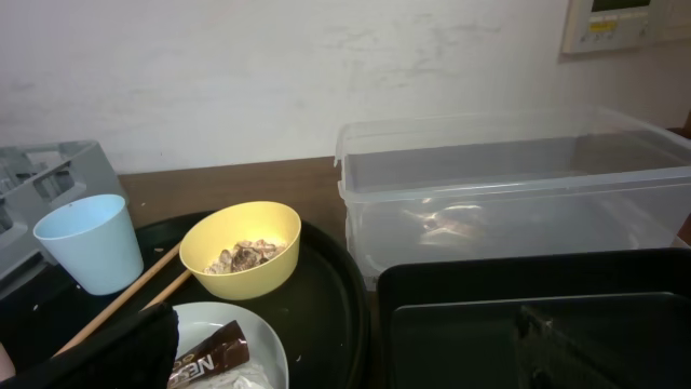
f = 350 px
In the left-right direction, the plate at (202,317) is displaced from the claw by 12 centimeters left.
Horizontally, the yellow bowl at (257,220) is offset from the gripper to the left.
Seen from the wrist camera, the chopstick at (147,276) is offset from the fingertips by 21 centimeters left.
Along the camera's viewing axis, the chopstick at (147,276) is 37 centimeters out.
